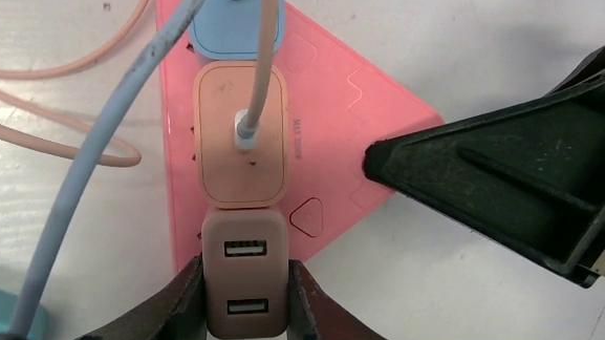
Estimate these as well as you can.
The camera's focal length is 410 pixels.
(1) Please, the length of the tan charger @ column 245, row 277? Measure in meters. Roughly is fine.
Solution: 0.04
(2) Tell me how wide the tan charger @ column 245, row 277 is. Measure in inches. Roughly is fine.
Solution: 1
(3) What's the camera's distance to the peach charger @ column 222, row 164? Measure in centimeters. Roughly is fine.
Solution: 12
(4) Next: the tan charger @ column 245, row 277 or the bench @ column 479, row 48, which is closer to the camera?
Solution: tan charger
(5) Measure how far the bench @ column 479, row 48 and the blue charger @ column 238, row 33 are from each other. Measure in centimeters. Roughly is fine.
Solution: 20
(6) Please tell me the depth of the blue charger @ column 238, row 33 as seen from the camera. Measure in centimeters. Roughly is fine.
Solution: 12
